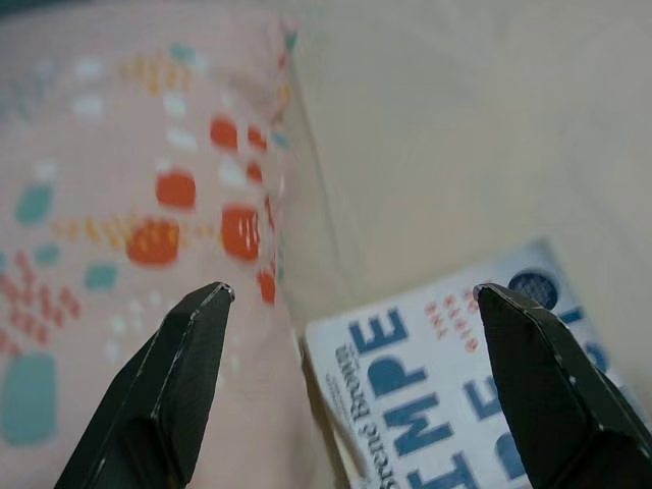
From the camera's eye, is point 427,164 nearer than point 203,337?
No

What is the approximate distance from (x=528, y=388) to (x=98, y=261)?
0.220 m

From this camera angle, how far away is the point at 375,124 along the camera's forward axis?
1.647 feet

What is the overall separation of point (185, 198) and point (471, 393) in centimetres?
23.4

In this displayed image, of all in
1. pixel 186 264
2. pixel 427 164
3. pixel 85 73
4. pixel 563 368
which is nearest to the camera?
pixel 563 368

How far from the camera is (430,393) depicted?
0.941 ft

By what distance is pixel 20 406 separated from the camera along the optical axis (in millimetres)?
185

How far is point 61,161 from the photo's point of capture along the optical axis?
257 mm

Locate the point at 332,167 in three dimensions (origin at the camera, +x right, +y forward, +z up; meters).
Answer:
(0.008, 0.460, 0.083)

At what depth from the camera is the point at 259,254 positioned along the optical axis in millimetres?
288

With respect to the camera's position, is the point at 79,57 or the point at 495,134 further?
the point at 495,134

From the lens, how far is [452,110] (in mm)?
507

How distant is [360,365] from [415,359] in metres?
0.040

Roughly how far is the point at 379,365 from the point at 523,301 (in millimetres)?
216

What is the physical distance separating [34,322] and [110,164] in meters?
0.107

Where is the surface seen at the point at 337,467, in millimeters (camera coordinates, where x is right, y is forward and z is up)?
(8, 267, -145)

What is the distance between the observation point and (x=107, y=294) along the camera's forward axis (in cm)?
21.8

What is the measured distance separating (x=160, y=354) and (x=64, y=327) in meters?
0.163

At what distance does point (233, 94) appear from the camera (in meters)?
0.361

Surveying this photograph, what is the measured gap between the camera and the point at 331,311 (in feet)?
1.109

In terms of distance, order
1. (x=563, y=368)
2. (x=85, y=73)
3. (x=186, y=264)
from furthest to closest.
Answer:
1. (x=85, y=73)
2. (x=186, y=264)
3. (x=563, y=368)

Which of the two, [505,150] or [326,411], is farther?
[505,150]

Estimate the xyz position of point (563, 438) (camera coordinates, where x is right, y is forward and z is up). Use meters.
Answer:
(0.041, 0.071, -0.034)
